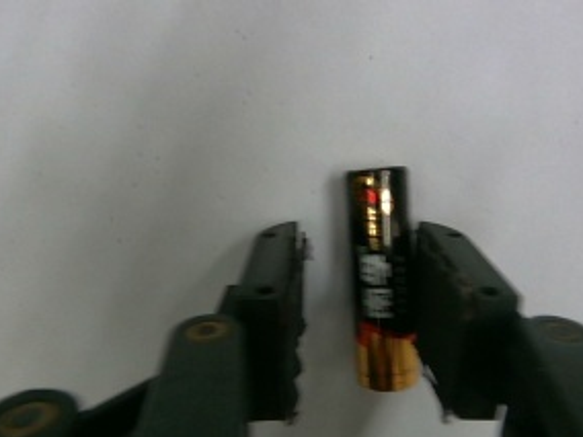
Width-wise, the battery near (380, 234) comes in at 1.2 centimetres.
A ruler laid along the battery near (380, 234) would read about 4.9 centimetres.
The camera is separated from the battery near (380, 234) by 9.8 centimetres.
